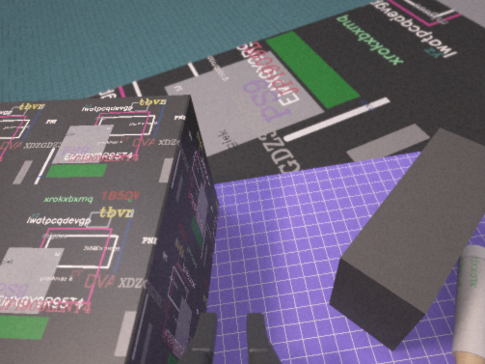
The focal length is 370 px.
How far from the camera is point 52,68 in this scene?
2090 millimetres

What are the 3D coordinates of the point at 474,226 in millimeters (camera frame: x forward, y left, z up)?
(165, -104, -20)

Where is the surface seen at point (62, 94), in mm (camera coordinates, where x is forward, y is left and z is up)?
(1930, 950, 465)

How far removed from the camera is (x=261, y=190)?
0.860 ft

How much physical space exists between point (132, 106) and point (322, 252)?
0.140 metres

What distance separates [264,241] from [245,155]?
78mm

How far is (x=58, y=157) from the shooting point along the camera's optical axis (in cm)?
16.2

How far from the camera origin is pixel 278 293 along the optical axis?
0.215 metres

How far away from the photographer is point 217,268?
0.229 metres

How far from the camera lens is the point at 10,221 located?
0.142 metres

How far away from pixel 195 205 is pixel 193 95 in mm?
179

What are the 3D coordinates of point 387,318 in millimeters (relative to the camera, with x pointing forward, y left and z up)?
(169, -67, -63)

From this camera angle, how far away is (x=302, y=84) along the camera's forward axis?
1.094ft

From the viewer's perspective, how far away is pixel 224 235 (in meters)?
0.242

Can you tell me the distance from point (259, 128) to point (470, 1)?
28.5cm

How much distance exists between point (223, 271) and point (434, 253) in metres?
0.119

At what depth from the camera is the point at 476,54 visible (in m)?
0.335
